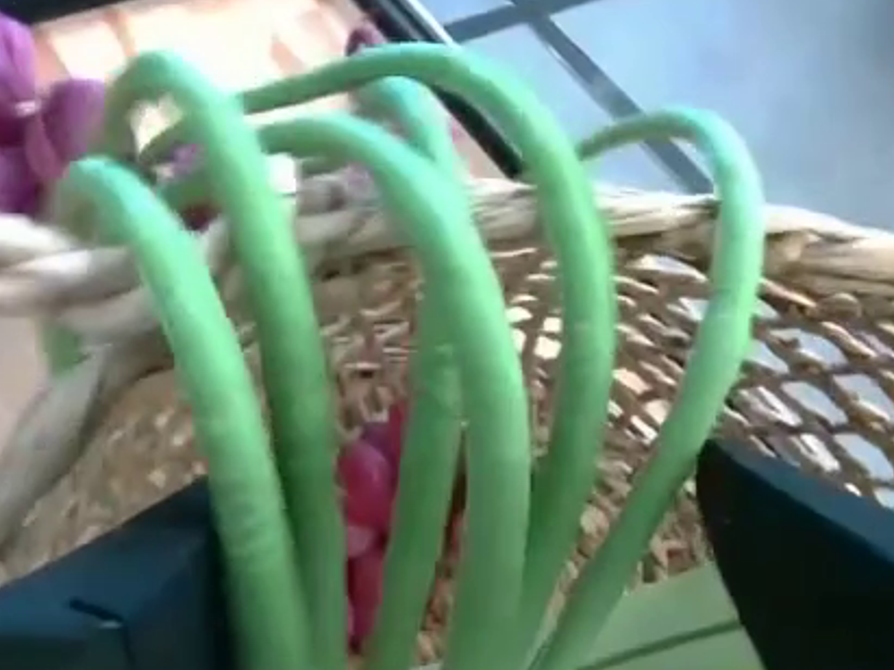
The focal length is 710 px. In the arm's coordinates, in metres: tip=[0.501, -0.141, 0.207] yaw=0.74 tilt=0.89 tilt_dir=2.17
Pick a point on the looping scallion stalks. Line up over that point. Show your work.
Looping scallion stalks: at (268, 512)
Where the gripper would land: (514, 486)
Error right in the picture ≈ -0.034 m
Error up in the picture ≈ -0.015 m
Picture right, in the arm's axes = (cos(yaw), sin(yaw)) = (cos(0.74), sin(0.74)) = (0.738, 0.674)
Picture up, in the arm's axes = (-sin(yaw), cos(yaw)) = (-0.674, 0.738)
Move = error right × picture right + error up × picture up = -0.034 × (0.738, 0.674) + (-0.015) × (-0.674, 0.738) = (-0.015, -0.034) m
Goal = tip + move = (0.501, -0.141) + (-0.015, -0.034) = (0.486, -0.175) m
Length of the move = √((-0.015)² + (-0.034)²) = 0.037 m
Lined up before moving (within 0.02 m)? 0.037 ≥ 0.02, so no
